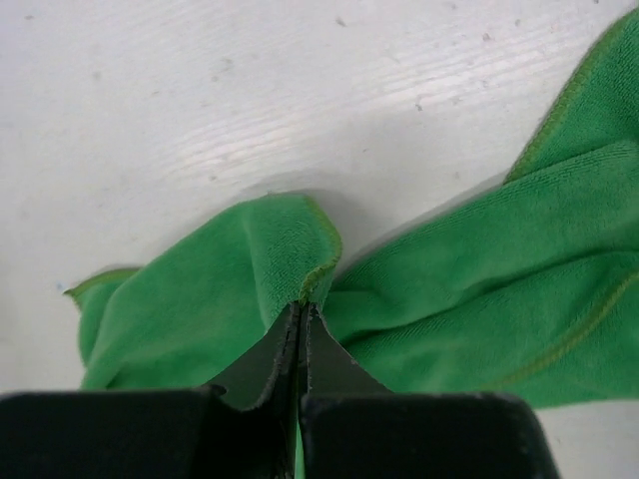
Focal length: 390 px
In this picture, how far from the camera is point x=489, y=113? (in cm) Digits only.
17.5
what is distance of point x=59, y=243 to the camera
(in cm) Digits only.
23.9
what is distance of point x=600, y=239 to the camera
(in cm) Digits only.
17.3
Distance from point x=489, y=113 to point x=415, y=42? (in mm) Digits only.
46
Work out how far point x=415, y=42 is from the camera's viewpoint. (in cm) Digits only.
17.3
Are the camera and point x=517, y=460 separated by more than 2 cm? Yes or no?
Yes.
